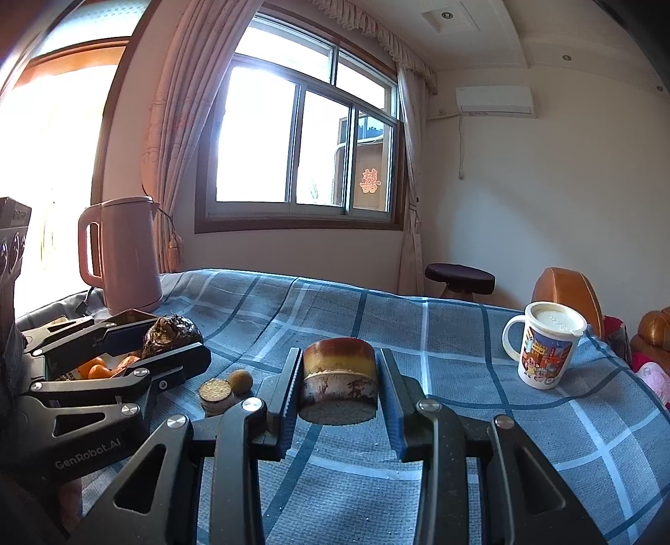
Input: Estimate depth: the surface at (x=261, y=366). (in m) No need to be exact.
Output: 0.29 m
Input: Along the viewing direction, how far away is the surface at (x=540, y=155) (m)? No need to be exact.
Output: 1.50 m
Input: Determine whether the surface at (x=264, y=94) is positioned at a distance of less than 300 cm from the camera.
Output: yes
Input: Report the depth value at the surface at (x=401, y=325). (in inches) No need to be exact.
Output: 15 in
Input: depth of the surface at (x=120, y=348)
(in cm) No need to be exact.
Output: 12 cm
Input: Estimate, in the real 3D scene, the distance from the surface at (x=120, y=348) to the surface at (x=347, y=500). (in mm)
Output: 186 mm
